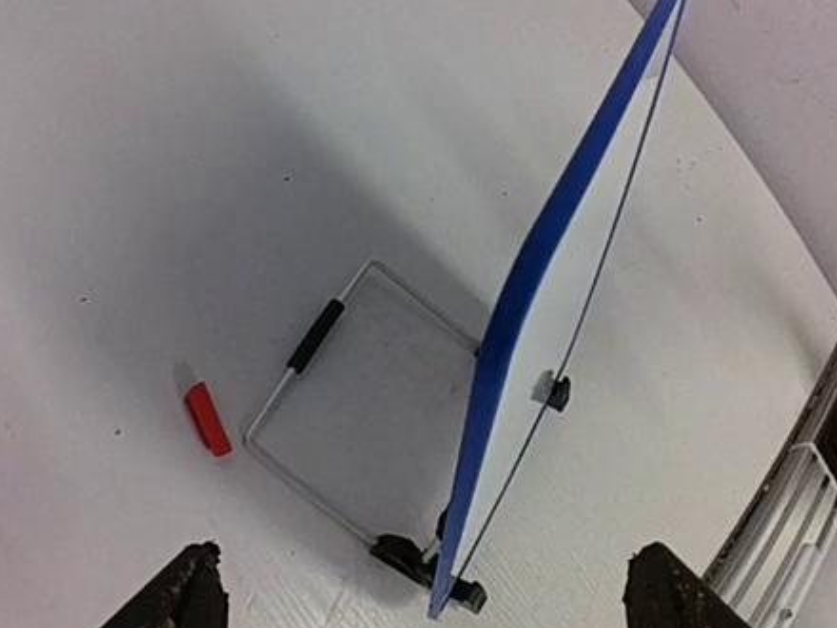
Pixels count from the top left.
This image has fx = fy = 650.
Estimate depth: the black grip seen at (331, 311). A rough figure will do.
Around 16 inches
left or right to line up w/ the black grip seen at (331, 311)?
Left
